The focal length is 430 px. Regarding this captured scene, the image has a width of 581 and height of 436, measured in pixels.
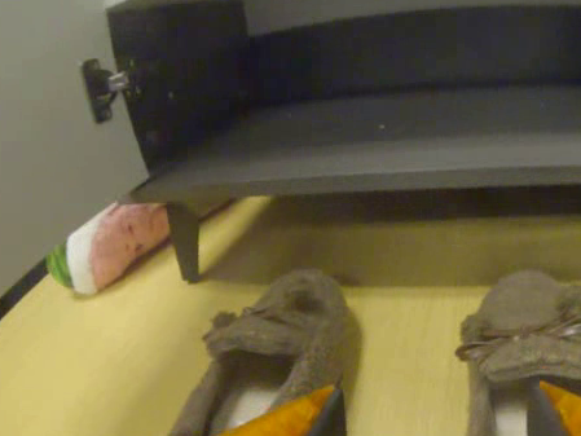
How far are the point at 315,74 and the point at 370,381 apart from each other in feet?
1.480

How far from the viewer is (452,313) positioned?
11.55 inches

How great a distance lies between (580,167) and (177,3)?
442 mm

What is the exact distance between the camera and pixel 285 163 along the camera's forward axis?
0.332 m

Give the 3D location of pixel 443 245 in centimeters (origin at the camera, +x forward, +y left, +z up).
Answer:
(37.6, -14.6, -3.0)

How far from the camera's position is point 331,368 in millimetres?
245

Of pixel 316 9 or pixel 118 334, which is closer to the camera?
pixel 118 334

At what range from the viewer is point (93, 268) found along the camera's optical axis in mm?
457

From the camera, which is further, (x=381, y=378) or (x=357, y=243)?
(x=357, y=243)

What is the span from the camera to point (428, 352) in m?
0.268

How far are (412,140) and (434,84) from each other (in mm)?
227

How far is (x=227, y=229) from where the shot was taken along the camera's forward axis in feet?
1.763

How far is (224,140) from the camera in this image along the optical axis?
1.484 ft

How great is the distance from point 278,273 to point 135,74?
0.871ft

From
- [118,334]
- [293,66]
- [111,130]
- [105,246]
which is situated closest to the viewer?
[111,130]

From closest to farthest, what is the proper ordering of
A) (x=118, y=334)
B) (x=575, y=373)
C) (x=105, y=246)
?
(x=575, y=373) → (x=118, y=334) → (x=105, y=246)

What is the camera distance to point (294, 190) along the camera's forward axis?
0.303 meters

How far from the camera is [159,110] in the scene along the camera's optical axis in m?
0.402

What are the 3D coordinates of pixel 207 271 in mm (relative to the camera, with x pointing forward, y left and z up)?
(459, 96, -65)

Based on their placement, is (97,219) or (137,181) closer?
(137,181)

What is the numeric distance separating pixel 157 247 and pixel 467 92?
45.4 cm

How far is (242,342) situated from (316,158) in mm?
172

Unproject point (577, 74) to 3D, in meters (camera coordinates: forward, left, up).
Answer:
(0.397, -0.343, 0.215)
